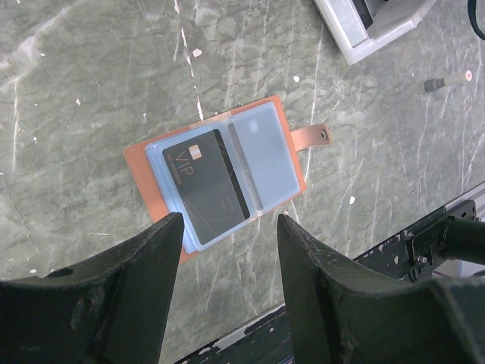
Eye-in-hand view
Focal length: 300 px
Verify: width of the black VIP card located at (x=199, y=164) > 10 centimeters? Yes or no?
no
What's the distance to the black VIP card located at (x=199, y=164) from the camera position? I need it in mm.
approx. 245 millimeters
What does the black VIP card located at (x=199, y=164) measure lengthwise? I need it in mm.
approx. 84 millimeters
